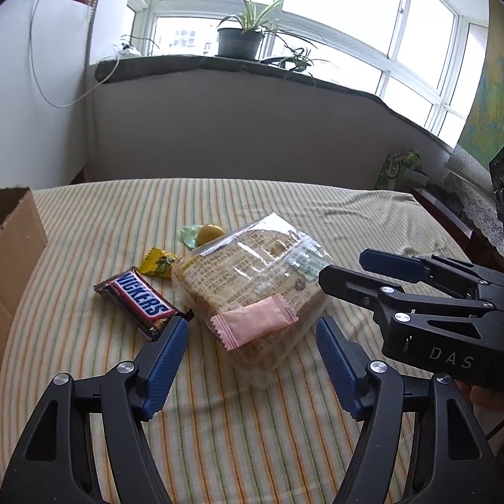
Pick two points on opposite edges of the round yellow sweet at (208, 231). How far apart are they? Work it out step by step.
Physical size ≈ 2.5 cm
Edge pixels: (196, 238), (220, 226)
Size in pixels = √((220 - 196)² + (238 - 226)²) = 27 px
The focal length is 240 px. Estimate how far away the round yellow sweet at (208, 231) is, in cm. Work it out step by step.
Depth = focal length × physical size / size in pixels = 240 × 2.5 / 27 = 22.2 cm
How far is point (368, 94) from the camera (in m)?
0.604
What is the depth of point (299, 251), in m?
0.177
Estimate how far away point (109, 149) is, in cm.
57.9
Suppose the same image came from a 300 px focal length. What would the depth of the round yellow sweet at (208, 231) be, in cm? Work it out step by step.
Depth = focal length × physical size / size in pixels = 300 × 2.5 / 27 = 27.8 cm
